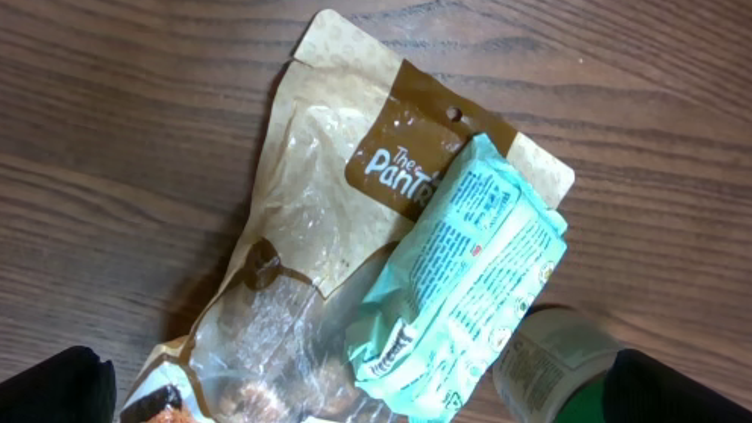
Is the teal packet @ column 455, row 290 at a distance of less than 20 centimetres from the tips of the gripper fingers? (yes/no)
Yes

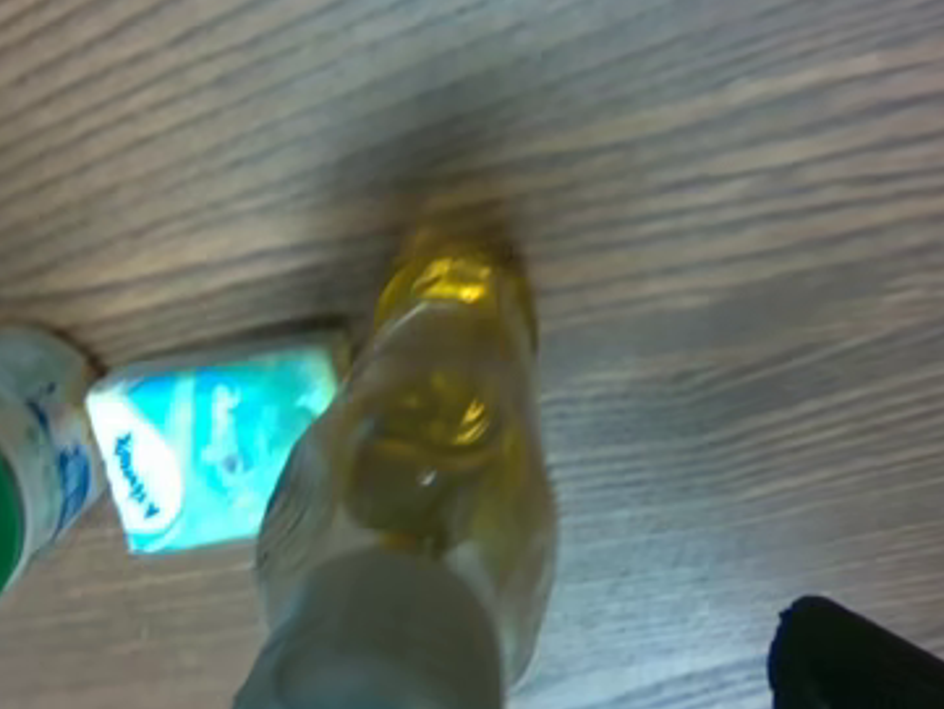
Is the teal packet @ column 202, row 417 at a distance of less than 27 centimetres from the tips of the gripper fingers? (yes/no)
Yes

